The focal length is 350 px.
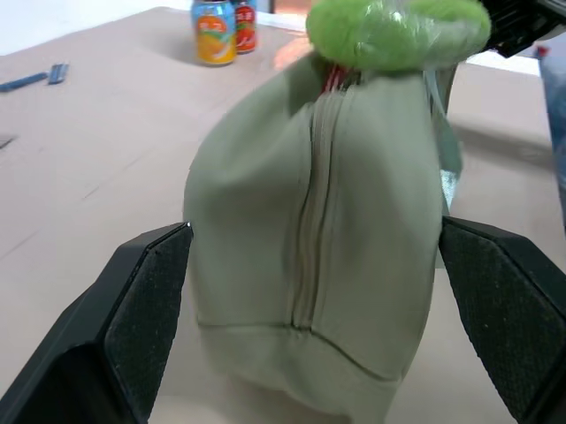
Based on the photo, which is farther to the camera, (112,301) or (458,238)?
(458,238)

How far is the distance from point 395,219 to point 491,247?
24 mm

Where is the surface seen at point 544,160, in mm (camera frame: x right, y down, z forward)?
(287, -58, 374)

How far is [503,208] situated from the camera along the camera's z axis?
0.314 m

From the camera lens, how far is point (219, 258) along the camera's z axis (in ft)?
0.378

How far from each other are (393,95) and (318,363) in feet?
0.310

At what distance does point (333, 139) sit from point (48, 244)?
0.839 ft

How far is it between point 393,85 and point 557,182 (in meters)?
0.343

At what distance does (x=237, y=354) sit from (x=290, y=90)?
0.098m

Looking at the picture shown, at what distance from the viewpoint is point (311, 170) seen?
0.101 m

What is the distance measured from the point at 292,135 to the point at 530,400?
8.1 centimetres

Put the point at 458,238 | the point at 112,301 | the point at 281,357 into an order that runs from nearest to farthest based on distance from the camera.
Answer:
the point at 112,301, the point at 458,238, the point at 281,357

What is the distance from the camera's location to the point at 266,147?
10.5 cm

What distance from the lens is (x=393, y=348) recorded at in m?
0.106

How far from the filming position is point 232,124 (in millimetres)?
109

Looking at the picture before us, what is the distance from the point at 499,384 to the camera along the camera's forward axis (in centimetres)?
7.3

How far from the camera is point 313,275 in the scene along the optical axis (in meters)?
0.114

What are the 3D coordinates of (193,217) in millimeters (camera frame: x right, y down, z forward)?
(-28, 1, 112)

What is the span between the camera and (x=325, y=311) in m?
0.116

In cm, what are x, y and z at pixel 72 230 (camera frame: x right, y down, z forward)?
(-16.4, 1.4, 27.1)

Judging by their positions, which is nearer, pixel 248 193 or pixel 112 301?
pixel 112 301

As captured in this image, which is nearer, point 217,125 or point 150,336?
point 150,336

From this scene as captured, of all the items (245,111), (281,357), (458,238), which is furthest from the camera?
(281,357)
